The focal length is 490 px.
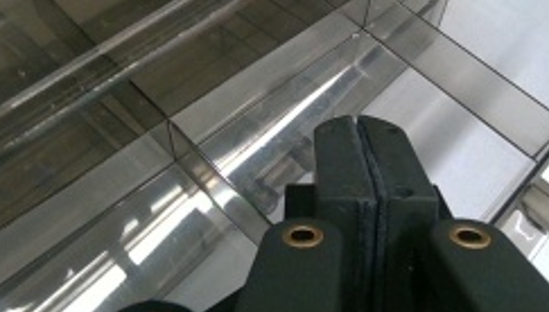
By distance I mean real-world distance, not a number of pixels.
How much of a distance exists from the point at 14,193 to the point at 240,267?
0.09 m

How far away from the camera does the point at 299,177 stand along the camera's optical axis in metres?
0.20

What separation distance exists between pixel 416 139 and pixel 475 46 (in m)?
0.07

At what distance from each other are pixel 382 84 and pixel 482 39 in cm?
6.8

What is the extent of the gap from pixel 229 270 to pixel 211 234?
0.02 meters

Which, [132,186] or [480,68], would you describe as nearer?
[132,186]

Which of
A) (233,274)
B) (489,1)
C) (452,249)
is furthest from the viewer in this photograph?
(489,1)

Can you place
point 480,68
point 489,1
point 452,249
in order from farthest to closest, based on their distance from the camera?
1. point 489,1
2. point 480,68
3. point 452,249

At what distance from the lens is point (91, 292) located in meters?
0.18

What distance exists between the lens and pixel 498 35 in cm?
25.5

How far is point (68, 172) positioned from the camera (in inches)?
8.10

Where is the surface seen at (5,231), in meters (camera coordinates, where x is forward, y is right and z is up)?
(0.193, -0.100, -0.028)

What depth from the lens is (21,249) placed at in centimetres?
19.0

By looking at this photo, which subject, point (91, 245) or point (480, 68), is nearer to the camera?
point (91, 245)

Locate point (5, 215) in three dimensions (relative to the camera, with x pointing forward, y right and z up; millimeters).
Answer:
(196, -102, -22)

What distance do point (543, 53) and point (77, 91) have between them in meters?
0.24

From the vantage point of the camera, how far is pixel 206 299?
18.1cm

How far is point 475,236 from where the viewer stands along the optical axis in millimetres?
72

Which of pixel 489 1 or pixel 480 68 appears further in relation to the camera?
pixel 489 1

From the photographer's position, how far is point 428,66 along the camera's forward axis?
0.790 ft

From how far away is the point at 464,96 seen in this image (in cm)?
23.2

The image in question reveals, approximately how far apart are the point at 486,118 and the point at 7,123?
20.1 centimetres

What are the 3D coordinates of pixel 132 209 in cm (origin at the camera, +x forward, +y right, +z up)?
(19.9, -5.5, -2.0)
